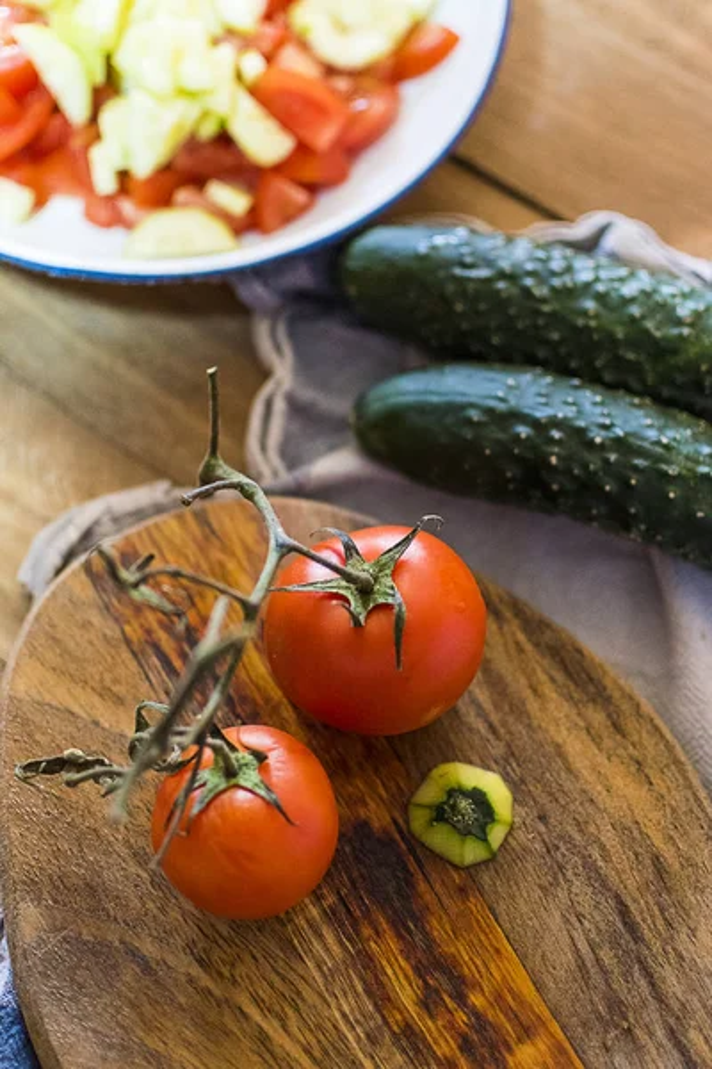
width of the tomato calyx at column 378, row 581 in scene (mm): 51
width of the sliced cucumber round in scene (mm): 29
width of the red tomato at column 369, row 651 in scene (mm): 64
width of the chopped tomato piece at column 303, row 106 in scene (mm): 21
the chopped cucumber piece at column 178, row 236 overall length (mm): 37
